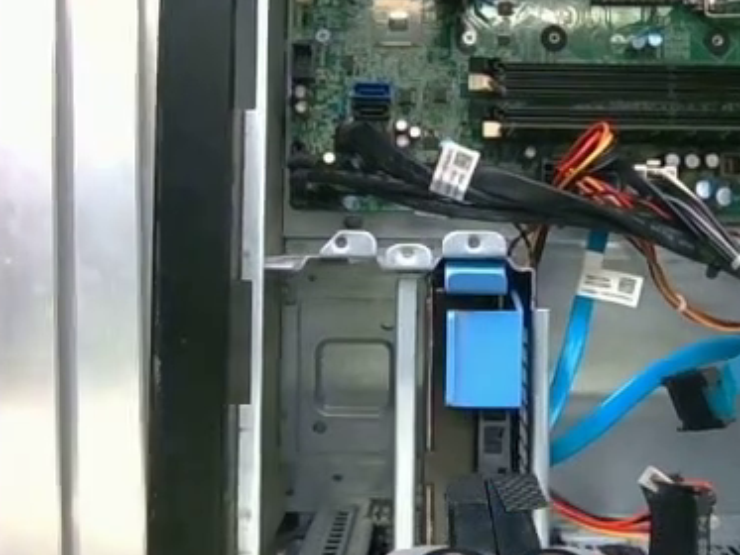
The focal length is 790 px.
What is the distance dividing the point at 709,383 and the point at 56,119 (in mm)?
324

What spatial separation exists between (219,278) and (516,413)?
9.0 centimetres

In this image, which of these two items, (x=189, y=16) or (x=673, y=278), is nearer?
(x=189, y=16)

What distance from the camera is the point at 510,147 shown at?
34.9 cm

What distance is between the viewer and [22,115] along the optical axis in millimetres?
387

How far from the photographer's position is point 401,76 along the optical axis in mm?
353

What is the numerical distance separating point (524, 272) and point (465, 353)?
30 millimetres

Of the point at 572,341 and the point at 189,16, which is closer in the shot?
the point at 189,16

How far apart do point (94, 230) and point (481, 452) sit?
24.3 centimetres

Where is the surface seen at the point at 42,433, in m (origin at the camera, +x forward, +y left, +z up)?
(0.394, 0.154, -0.073)

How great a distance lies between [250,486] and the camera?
212mm

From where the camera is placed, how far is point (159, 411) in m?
0.205

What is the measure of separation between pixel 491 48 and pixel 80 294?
0.226m

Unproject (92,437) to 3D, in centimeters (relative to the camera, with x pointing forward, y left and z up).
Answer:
(39.2, 13.1, -7.5)

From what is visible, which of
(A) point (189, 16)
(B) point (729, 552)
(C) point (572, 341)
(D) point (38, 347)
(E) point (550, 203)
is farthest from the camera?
(D) point (38, 347)

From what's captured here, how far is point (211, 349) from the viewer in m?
0.204

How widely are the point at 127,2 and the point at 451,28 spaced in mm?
158

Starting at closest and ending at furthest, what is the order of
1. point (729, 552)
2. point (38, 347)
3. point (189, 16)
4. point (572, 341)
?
point (189, 16), point (572, 341), point (729, 552), point (38, 347)

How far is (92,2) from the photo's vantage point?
1.253 feet

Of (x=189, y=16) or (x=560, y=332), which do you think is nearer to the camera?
(x=189, y=16)

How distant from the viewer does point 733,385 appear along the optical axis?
0.190 meters

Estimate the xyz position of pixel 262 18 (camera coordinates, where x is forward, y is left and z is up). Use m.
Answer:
(0.206, 0.028, 0.068)

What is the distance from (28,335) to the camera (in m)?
0.392
